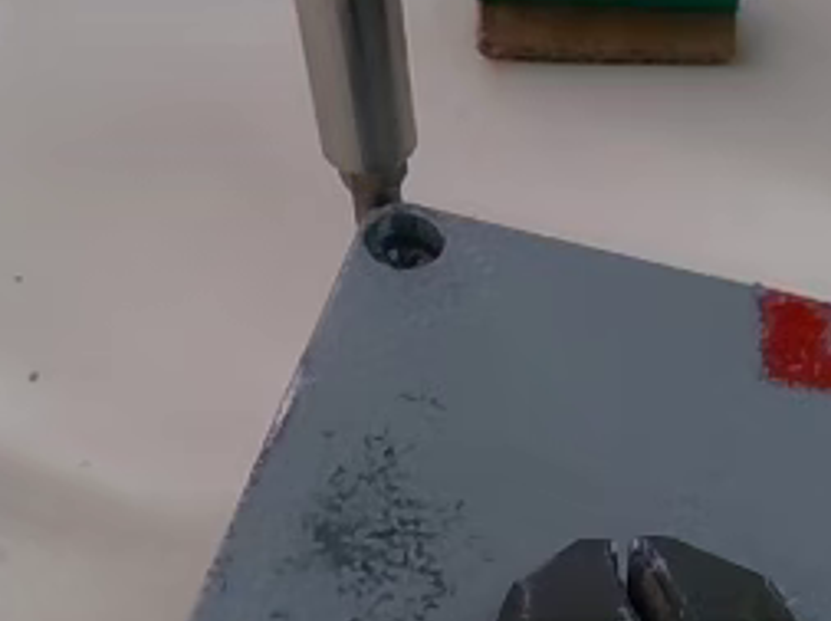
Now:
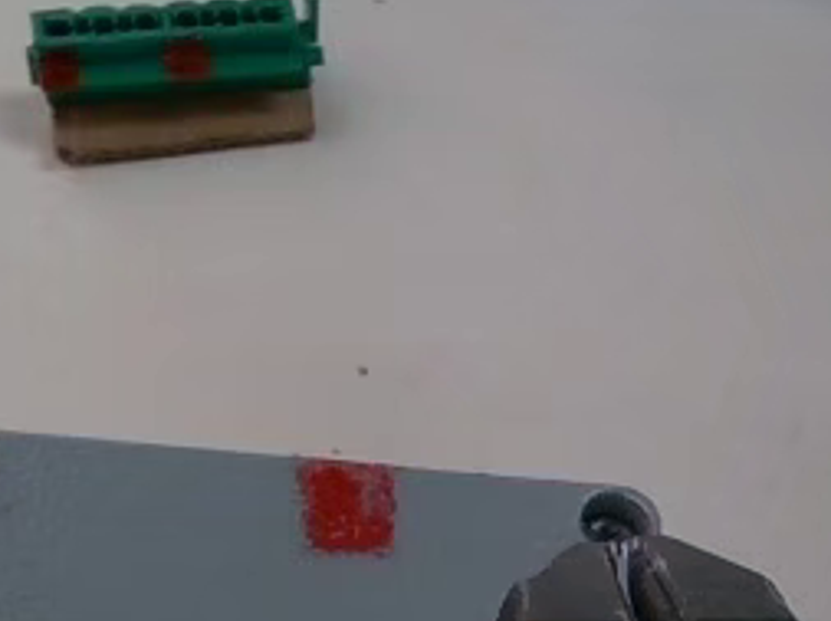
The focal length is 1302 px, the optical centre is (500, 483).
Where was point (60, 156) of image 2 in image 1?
[482, 49]
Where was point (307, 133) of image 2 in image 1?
[725, 58]
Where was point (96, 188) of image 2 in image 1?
[516, 84]
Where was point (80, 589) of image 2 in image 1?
[523, 376]
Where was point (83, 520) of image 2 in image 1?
[532, 312]
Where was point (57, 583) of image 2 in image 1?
[501, 365]
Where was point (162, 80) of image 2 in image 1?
out of view
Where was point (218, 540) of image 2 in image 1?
[669, 353]
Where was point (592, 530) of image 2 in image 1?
out of view
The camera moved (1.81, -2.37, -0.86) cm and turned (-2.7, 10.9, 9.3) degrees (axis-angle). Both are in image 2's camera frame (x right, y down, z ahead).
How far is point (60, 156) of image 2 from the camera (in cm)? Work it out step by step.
In image 1: (482, 49)
Lens distortion: small
Corrected for the turn = (482, 49) rotated by (2.7, -10.9, -9.3) degrees = (150, -3)
Shift in y = -3 − 156 = -159 px
Pixels from centre = -3 − 483 = -486 px
Depth = (focal length × move down − pixels from centre × move ahead) / shift = (1302 × (-2.37) − (-486) × (-0.86)) / (-159) = (-3085.74 − 417.96) / (-159) = -3503.7 / (-159) = 22.0 cm
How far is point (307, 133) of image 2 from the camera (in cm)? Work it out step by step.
In image 1: (725, 58)
Lens distortion: small
Corrected for the turn = (725, 58) rotated by (2.7, -10.9, -9.3) degrees = (401, -18)
Shift in y = -18 − 133 = -151 px
Pixels from centre = -18 − 483 = -501 px
Depth = (focal length × move down − pixels from centre × move ahead) / shift = (1302 × (-2.37) − (-501) × (-0.86)) / (-151) = (-3085.74 − 430.86) / (-151) = -3516.6 / (-151) = 23.3 cm
